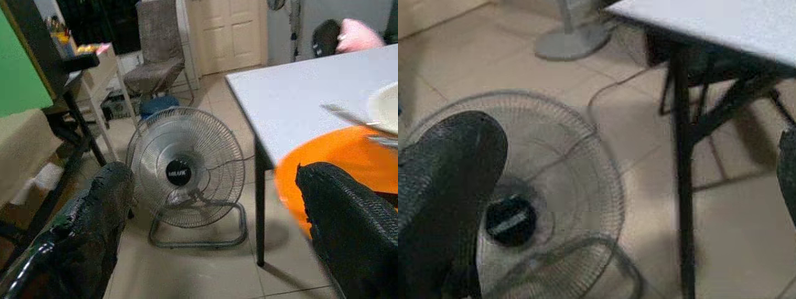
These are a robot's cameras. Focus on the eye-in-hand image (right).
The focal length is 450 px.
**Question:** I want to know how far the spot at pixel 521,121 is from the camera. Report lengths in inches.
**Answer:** approx. 32.8 in

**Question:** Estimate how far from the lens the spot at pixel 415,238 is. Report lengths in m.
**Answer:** approx. 0.063 m

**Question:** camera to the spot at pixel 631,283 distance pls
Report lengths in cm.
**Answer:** approx. 102.7 cm

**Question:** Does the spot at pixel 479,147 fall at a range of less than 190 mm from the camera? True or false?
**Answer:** true

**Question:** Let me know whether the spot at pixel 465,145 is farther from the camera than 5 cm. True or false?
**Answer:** true

